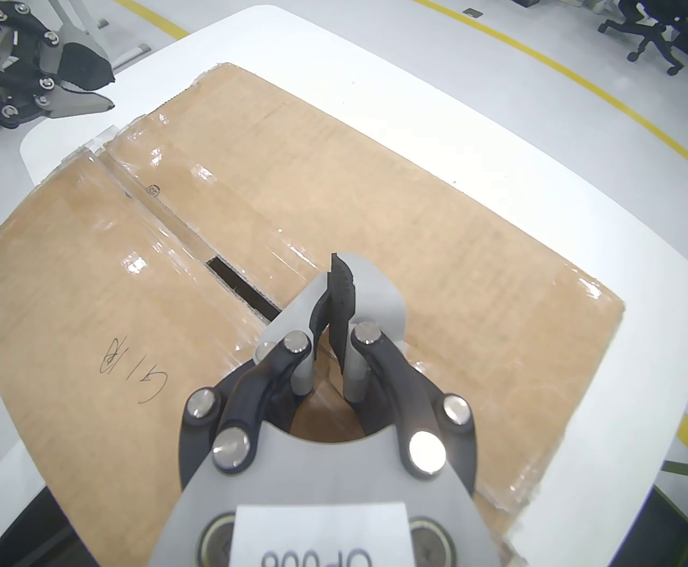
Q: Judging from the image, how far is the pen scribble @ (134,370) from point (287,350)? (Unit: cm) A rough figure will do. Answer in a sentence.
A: Taking depth into account, the pen scribble @ (134,370) and point (287,350) are 9 cm apart.
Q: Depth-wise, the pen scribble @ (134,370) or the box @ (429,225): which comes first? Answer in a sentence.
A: Weighing the pen scribble @ (134,370) against the box @ (429,225) for camera distance, the nearer is the pen scribble.
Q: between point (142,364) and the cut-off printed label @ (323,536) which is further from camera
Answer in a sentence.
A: Of point (142,364) and the cut-off printed label @ (323,536), the more remote from the camera is point (142,364).
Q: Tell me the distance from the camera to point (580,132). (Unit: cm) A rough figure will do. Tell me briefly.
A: The depth of point (580,132) is 122 cm.
